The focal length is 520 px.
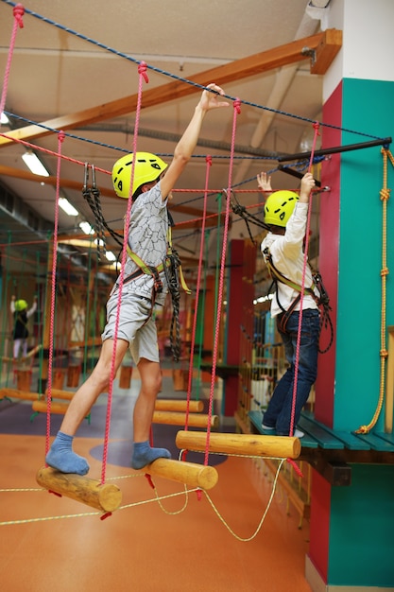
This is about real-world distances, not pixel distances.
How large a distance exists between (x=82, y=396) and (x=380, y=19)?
253cm

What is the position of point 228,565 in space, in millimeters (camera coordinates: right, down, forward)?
(176, 1521, 2947)

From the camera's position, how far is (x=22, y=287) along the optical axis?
14.7m

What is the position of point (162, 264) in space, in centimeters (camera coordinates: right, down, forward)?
(-14, -13, 212)

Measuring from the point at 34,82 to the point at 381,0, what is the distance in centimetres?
297

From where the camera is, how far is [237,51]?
4.02 metres

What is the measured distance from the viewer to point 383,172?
2.80 metres

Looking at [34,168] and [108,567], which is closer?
[108,567]

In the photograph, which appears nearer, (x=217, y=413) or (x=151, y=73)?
(x=151, y=73)

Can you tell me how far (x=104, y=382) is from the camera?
74.2 inches

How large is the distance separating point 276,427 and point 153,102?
244cm

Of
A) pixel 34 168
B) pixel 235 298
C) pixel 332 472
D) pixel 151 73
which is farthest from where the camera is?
pixel 235 298

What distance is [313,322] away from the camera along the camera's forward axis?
2490mm

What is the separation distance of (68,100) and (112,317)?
11.7ft

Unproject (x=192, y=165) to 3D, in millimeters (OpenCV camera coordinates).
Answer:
(-58, -1582, 6344)

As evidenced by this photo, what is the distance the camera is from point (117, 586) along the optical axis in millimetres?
2650

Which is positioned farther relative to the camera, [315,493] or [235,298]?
[235,298]

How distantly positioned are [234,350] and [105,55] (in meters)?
4.50

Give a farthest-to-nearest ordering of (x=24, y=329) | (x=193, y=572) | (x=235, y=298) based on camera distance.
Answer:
(x=24, y=329)
(x=235, y=298)
(x=193, y=572)

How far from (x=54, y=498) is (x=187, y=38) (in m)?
3.52

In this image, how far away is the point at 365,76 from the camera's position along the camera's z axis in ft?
9.24

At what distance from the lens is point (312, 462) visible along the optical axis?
102 inches

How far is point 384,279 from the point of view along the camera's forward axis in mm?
2760
